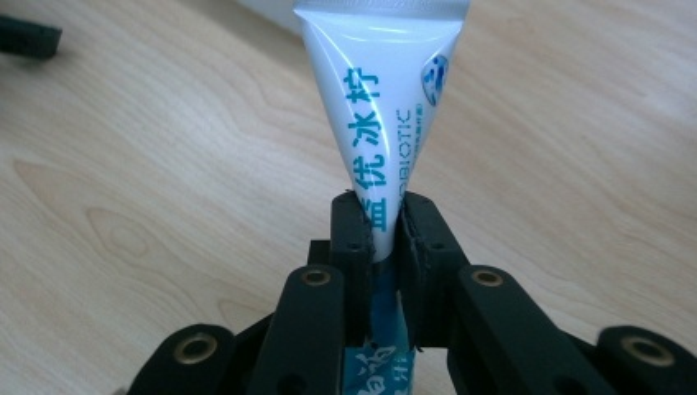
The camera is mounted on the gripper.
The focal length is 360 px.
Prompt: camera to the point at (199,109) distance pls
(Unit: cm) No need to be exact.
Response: Its depth is about 23 cm.

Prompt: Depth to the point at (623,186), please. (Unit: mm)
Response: 240 mm.

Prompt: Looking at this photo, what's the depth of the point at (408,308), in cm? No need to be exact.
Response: It's 9 cm away.

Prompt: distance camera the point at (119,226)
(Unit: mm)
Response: Maybe 212 mm.

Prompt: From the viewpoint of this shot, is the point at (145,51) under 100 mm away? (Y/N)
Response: N

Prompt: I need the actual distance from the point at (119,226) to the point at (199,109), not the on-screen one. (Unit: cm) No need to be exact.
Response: It comes to 9 cm.

